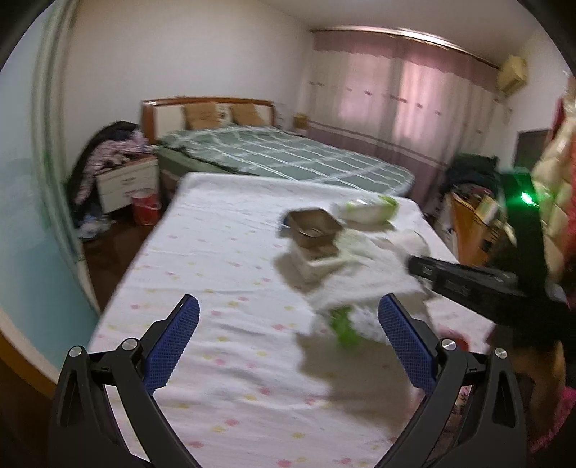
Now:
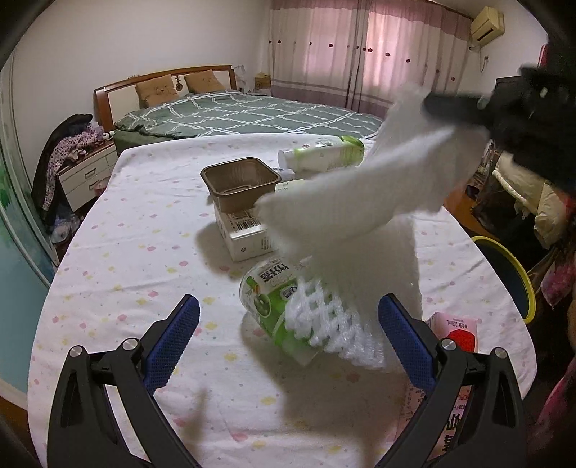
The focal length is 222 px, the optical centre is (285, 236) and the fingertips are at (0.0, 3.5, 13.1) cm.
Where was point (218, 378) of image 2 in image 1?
[296, 359]
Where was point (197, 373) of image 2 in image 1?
[281, 356]
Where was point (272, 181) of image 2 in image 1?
[339, 230]
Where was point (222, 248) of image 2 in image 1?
[296, 272]
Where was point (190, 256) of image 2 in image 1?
[270, 275]
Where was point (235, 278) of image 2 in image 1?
[306, 294]
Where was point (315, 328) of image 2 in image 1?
[370, 328]
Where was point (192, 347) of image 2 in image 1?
[277, 338]
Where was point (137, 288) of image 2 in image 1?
[227, 293]
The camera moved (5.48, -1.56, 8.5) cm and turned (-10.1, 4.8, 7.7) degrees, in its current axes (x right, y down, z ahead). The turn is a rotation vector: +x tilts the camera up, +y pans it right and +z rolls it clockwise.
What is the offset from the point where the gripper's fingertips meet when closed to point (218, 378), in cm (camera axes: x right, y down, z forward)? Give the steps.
In image 1: (296, 359)
Lens distortion: too large to triangulate
Depth by eye ~ 12.6 cm
Right of the camera ~ -4.7 cm
Down from the camera ~ 9.8 cm
Offset = (right, down, depth) - fingertips = (-4.7, 9.8, 12.6) - (0.0, 3.5, 13.1) = (-4.7, 6.3, -0.5) cm
If I closed now, would that point be between the fingertips? no
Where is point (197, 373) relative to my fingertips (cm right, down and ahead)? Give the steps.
In image 1: (281, 356)
Lens distortion: too large to triangulate
Depth by eye ~ 12.5 cm
Right of the camera ~ -6.2 cm
Down from the camera ~ 9.6 cm
Offset = (right, down, depth) - fingertips = (-6.2, 9.6, 12.5) - (0.0, 3.5, 13.1) = (-6.2, 6.1, -0.6) cm
If I closed now, would that point be between the fingertips? no
